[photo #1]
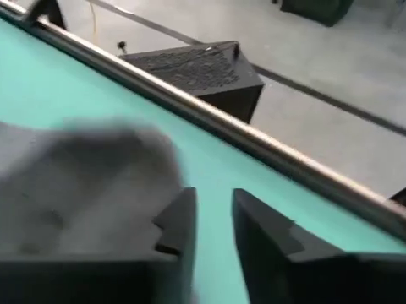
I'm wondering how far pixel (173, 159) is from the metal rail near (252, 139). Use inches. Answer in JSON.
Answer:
{"result_in": 4.2}
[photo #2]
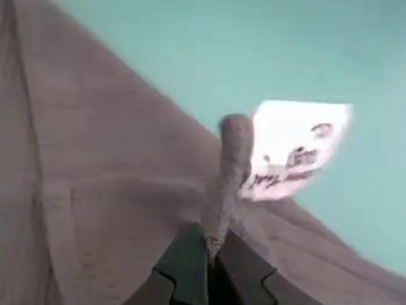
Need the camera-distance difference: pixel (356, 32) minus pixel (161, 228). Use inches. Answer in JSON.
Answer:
{"result_in": 8.6}
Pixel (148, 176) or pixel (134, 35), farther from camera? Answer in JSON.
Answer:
{"result": "pixel (134, 35)"}
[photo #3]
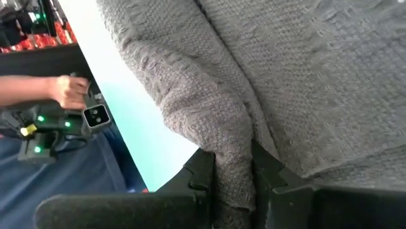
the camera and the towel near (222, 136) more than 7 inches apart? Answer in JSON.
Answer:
{"result": false}
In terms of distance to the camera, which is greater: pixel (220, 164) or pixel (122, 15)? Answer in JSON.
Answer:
{"result": "pixel (122, 15)"}
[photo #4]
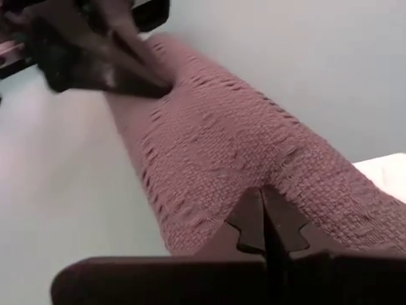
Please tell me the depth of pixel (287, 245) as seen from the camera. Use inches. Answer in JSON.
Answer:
{"result_in": 2.4}
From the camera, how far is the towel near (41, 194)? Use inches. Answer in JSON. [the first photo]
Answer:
{"result_in": 11.9}
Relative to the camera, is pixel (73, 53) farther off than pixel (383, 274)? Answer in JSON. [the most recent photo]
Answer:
{"result": true}
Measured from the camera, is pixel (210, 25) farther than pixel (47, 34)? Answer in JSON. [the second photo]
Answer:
{"result": true}
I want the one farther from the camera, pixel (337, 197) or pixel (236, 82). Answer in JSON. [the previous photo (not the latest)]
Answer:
{"result": "pixel (236, 82)"}
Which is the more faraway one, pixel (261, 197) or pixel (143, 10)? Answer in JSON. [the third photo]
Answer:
{"result": "pixel (143, 10)"}
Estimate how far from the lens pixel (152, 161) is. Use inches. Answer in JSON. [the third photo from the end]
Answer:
{"result_in": 10.3}
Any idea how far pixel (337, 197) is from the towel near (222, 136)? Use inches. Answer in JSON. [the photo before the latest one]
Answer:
{"result_in": 2.1}
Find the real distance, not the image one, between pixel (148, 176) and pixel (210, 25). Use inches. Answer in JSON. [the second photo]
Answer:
{"result_in": 7.3}
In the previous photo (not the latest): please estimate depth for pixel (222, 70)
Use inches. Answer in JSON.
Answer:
{"result_in": 4.3}
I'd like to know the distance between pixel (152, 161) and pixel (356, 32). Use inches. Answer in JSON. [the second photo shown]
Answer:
{"result_in": 12.7}
